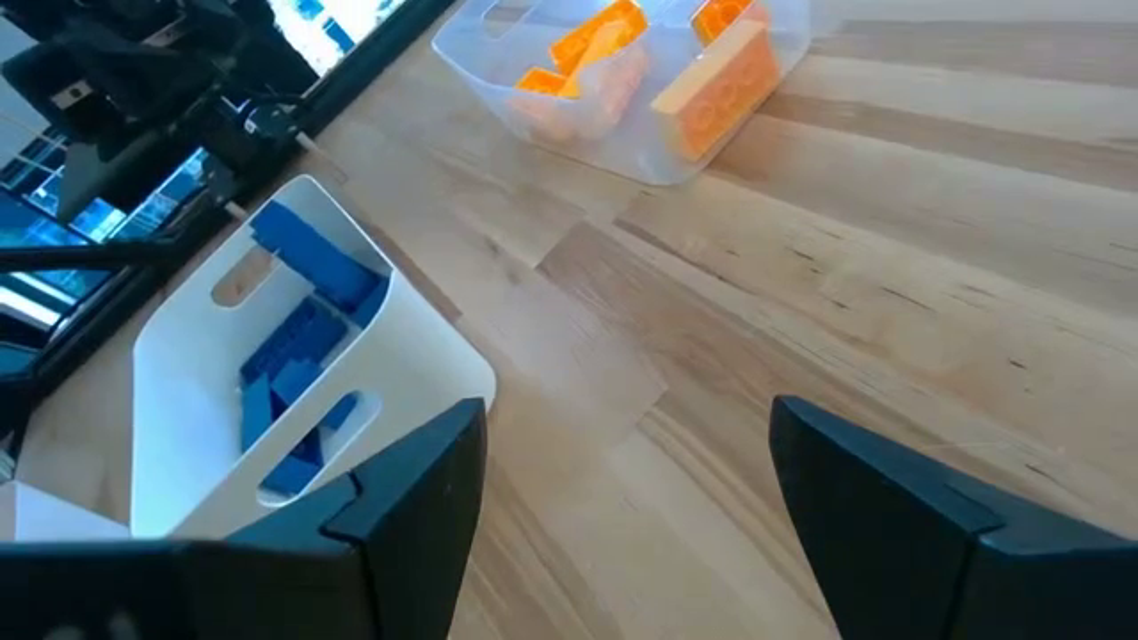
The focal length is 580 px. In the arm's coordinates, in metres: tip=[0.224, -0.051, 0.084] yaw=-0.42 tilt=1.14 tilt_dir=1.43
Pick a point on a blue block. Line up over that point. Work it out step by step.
Blue block: at (345, 281)
Going straight down, the gripper lands at: (777, 565)
Offset right in the image ≈ -0.202 m
Offset up in the image ≈ 0.178 m
Image right, in the arm's axes = (cos(yaw), sin(yaw)) = (cos(-0.42), sin(-0.42)) = (0.913, -0.408)
Image up, in the arm's axes = (-sin(yaw), cos(yaw)) = (0.408, 0.913)
Move = offset right × image right + offset up × image up = -0.202 × (0.913, -0.408) + 0.178 × (0.408, 0.913) = (-0.112, 0.245) m
Target = tip + move = (0.224, -0.051) + (-0.112, 0.245) = (0.112, 0.194) m
Length of the move = √((-0.112)² + 0.245²) = 0.269 m
Lined up to begin with (within 0.02 m)? 0.269 ≥ 0.02, so no
